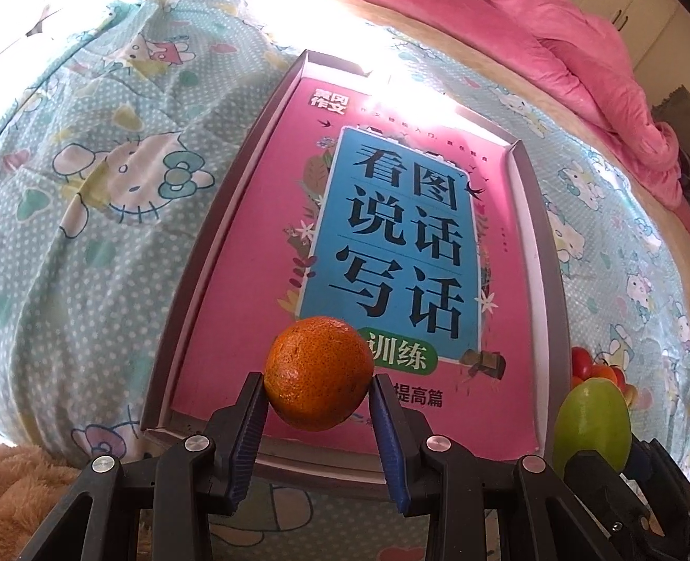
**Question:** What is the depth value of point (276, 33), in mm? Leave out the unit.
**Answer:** 299

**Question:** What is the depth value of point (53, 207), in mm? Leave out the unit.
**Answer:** 137

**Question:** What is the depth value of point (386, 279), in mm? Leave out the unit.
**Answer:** 189

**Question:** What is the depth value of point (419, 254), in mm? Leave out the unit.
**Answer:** 203

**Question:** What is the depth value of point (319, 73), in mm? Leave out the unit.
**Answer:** 251

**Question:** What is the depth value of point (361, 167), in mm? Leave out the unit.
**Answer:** 222

